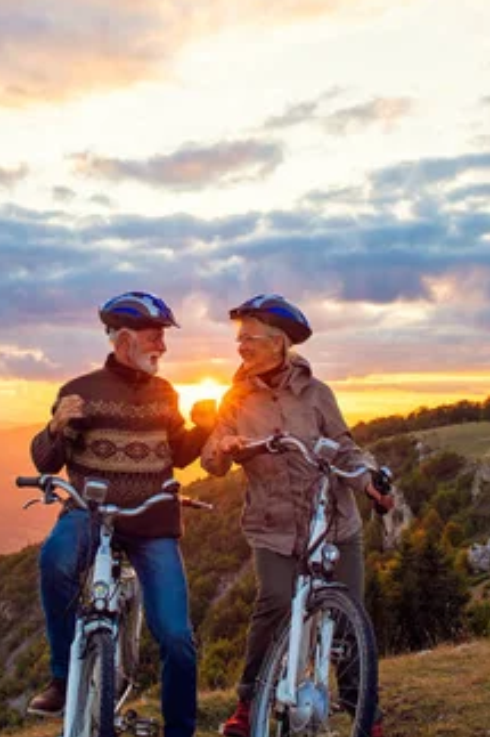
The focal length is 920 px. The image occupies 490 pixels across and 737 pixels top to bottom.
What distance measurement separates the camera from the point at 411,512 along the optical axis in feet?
154

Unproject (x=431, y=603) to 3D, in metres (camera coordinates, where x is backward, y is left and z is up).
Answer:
(-20.45, -3.94, -5.01)

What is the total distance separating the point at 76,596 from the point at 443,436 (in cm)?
5519

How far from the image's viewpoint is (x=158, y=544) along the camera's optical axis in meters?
5.67

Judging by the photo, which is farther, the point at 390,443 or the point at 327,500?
the point at 390,443

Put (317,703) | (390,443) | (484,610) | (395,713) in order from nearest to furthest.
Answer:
1. (317,703)
2. (395,713)
3. (484,610)
4. (390,443)

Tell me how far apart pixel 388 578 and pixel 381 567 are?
106 inches

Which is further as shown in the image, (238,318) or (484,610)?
(484,610)

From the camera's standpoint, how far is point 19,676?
48.3m

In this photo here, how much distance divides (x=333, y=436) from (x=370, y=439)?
7321 centimetres

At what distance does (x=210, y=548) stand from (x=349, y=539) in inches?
2132

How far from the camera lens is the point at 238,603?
43332 mm

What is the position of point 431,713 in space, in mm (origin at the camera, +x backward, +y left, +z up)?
(-7202, -1376, -2566)

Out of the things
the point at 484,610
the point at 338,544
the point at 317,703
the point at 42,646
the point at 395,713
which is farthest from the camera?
the point at 42,646

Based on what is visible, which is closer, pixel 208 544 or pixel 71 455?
pixel 71 455

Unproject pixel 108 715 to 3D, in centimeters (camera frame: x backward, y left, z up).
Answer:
(-460, 68, -170)

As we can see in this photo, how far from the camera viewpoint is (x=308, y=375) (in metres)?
6.39

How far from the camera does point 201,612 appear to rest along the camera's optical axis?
163 ft

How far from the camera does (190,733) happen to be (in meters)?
5.83

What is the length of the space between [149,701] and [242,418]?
4.10m

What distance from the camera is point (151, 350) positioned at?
19.8 ft

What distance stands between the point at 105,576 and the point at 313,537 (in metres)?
1.28

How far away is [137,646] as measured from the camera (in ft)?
20.5
